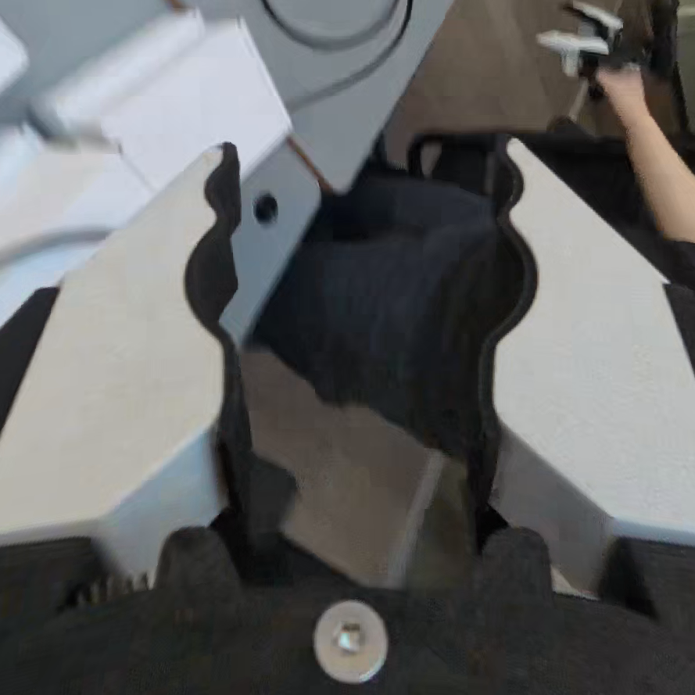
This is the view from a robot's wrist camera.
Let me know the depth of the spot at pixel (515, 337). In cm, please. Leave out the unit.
8.4
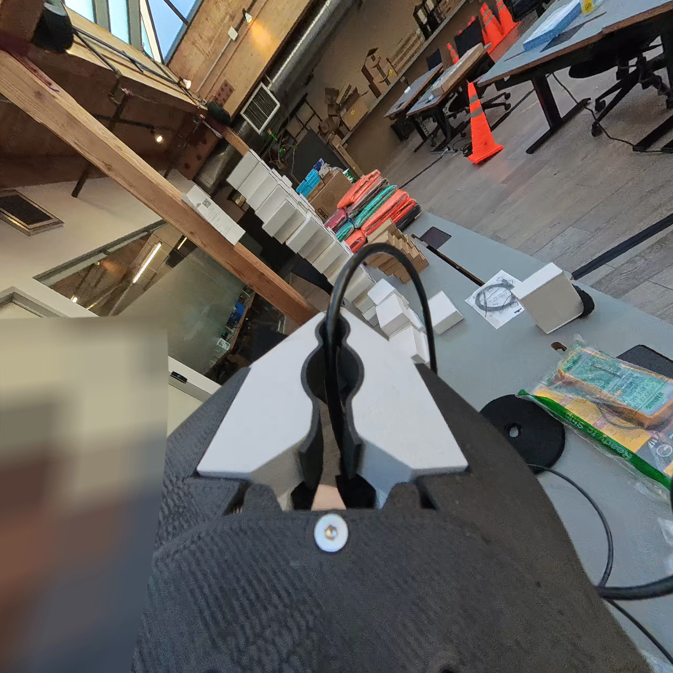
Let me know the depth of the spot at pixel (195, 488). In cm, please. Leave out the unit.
6.1
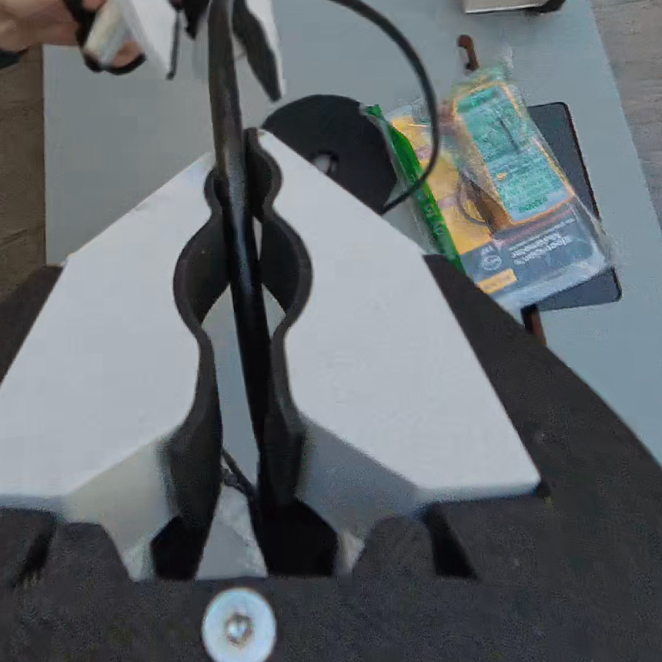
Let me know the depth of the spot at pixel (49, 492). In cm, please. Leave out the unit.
6.6
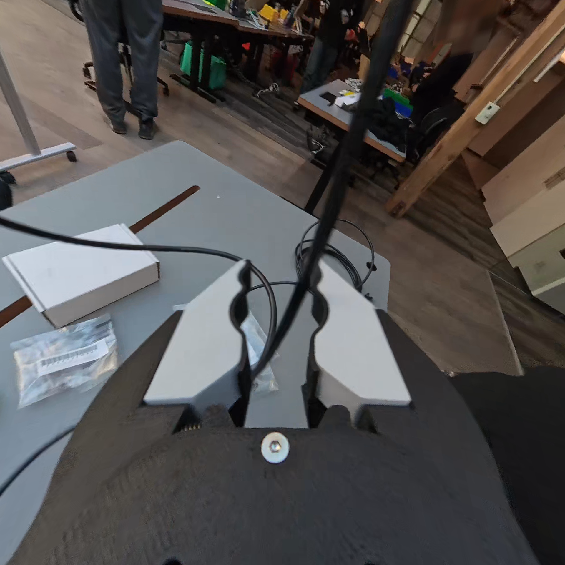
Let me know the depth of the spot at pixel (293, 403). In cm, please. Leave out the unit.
39.7
